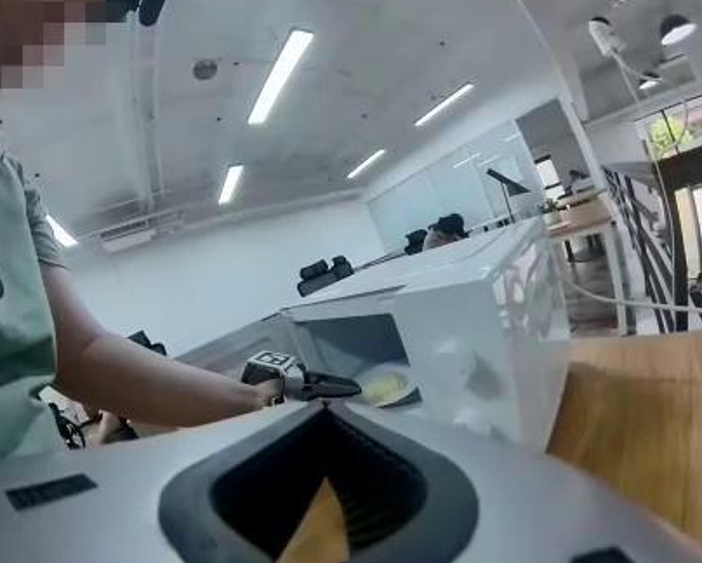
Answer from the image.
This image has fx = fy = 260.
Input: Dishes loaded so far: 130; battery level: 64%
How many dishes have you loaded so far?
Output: 130 dishes
Input: Is the plate at pixel (384, 390) or the spot at pixel (252, 146) the nearer one?
Output: The plate at pixel (384, 390).
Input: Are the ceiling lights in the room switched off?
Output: No, they are on.
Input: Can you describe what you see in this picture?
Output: A person in a light green top holds a gripper tool at an open white microwave with a dish of yellowish food inside, in a bright office-like room.
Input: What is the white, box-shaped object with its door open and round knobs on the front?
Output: It is a microwave oven.
